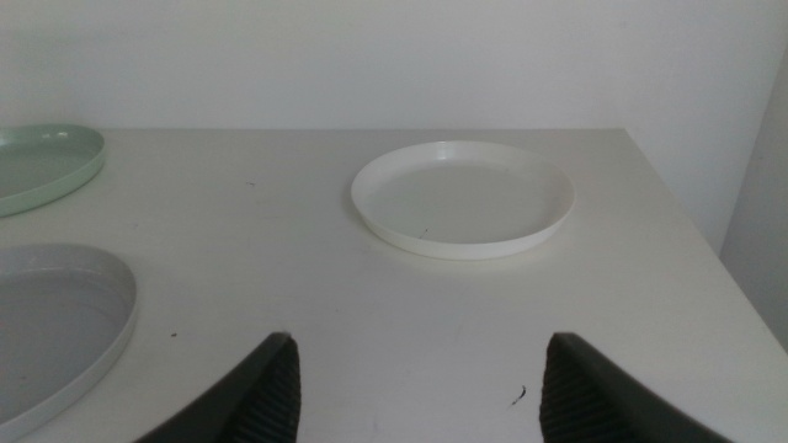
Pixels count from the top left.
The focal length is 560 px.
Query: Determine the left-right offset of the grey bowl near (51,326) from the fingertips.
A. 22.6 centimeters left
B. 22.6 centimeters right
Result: A
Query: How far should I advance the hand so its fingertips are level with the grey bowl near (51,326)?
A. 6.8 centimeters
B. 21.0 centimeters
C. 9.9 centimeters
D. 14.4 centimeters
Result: B
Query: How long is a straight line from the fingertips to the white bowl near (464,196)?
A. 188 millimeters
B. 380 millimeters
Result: B
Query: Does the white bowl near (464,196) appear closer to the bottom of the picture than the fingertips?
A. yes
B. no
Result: B
